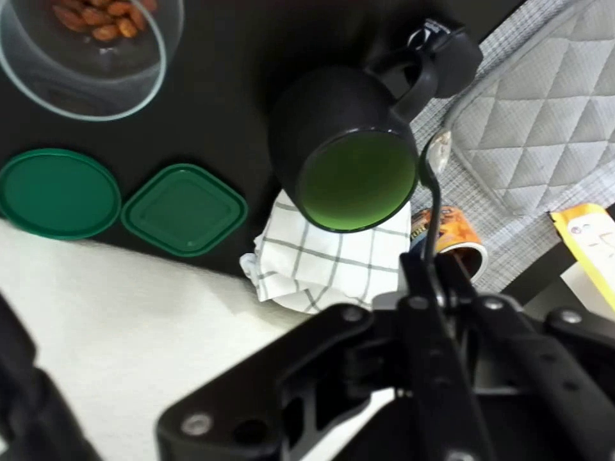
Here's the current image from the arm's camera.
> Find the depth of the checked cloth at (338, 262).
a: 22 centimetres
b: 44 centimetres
b
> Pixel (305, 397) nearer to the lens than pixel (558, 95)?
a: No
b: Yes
b
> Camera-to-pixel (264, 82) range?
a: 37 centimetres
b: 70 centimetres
a
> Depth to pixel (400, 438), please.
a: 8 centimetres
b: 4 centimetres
a
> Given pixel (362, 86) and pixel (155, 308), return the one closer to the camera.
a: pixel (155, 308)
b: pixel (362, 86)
b
